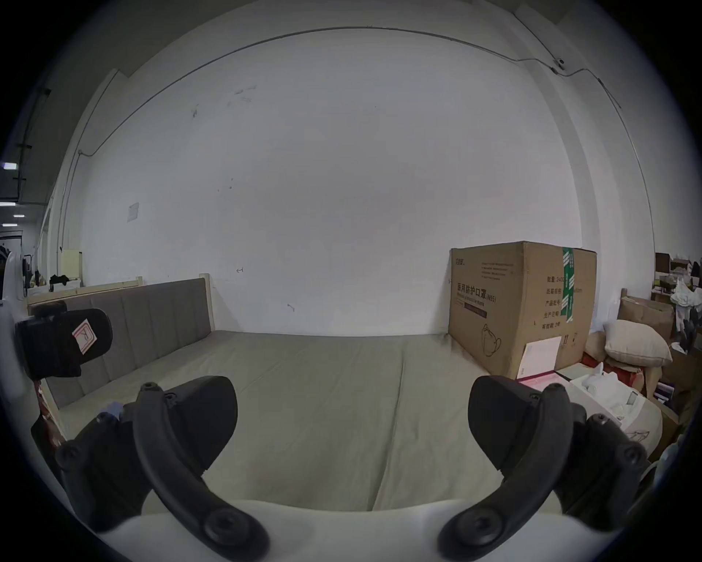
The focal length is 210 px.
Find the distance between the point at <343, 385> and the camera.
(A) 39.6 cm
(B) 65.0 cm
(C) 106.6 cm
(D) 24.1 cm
B
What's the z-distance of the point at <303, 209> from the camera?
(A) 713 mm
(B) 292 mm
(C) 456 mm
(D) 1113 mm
D
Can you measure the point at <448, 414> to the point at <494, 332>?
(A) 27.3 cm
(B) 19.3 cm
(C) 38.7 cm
C
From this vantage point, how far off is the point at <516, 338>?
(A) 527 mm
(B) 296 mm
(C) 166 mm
A
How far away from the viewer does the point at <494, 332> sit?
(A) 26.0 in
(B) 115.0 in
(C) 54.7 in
A
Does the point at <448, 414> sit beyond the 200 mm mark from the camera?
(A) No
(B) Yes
B
